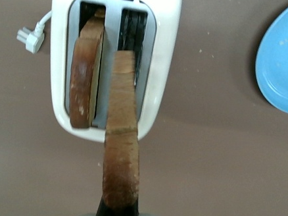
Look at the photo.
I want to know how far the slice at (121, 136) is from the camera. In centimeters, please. 13.2 cm
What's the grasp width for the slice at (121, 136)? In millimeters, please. 17 mm
